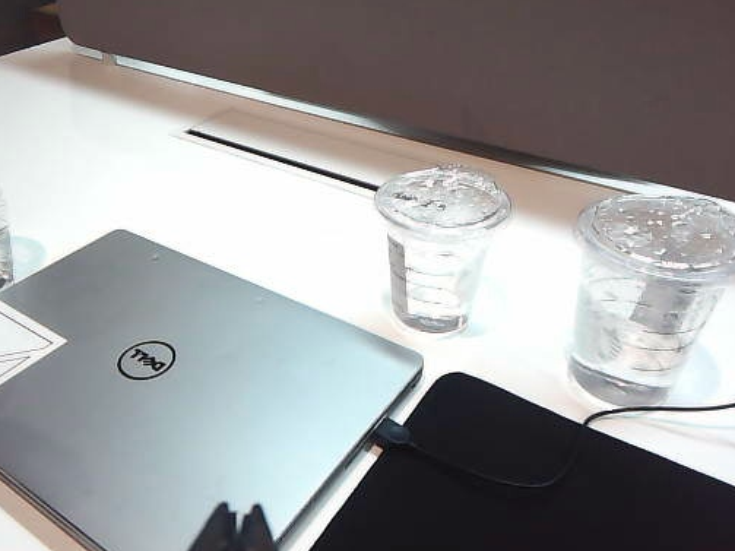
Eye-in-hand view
Which side of the laptop is the iced cup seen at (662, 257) on, left or right?
A: right
B: left
A

Should a planner that only sees the left half of the picture be able to grasp the iced cup?
A: yes
B: no
B

To line up the gripper with the laptop, which way, left or right, should the gripper be moved in the camera's view?
A: left
B: right
A

If the gripper ignored the item closer to the image's top edge, which of the laptop or the iced cup would it pick?
A: the iced cup
B: the laptop
B

